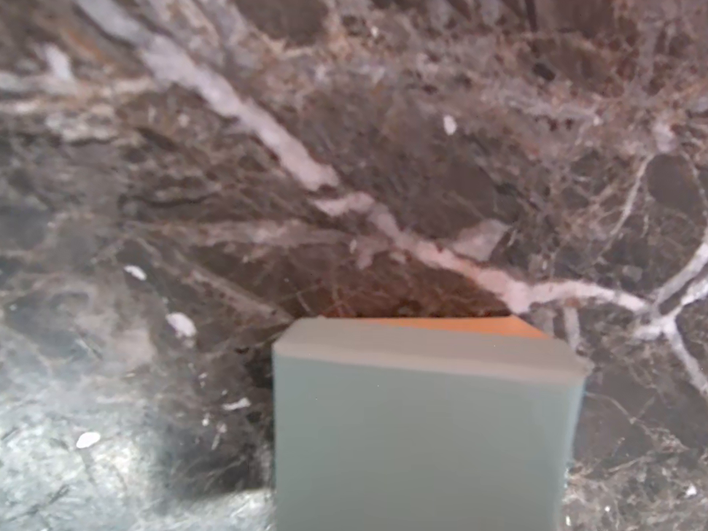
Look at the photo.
Question: Taking depth into account, what's the distance between the spot at pixel x=154, y=226 and the spot at pixel x=666, y=4? Answer in cm. Leave out the unit.
Answer: 11.8

Question: What's the depth of the spot at pixel x=154, y=226 in this frame? Answer in cm. Leave out the unit.
Answer: 9.8

Question: what depth is the spot at pixel x=666, y=4 at
Answer in cm. Leave out the unit.
Answer: 10.8

